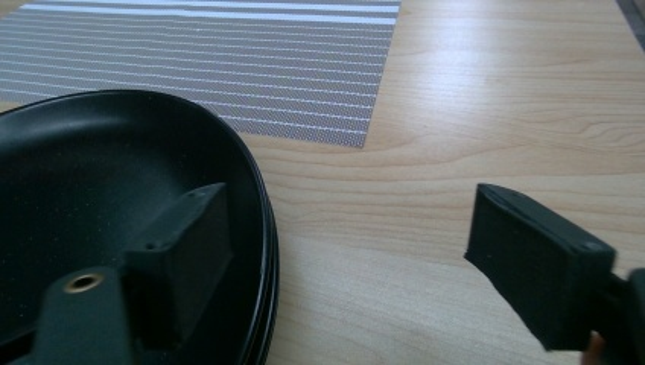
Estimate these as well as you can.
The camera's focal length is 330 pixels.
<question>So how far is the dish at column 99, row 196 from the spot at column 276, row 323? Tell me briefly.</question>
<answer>Around 12.2 cm.</answer>
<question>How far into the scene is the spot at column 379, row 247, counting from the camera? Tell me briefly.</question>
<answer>Somewhere near 16.3 cm.</answer>
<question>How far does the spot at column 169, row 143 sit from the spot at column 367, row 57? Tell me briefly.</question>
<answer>Around 16.6 cm, point to point.</answer>
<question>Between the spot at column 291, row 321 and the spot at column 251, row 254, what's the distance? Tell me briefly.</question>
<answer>That's roughly 4.4 cm.</answer>
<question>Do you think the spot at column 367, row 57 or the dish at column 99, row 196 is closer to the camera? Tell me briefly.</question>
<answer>The nearer one is the dish at column 99, row 196.</answer>
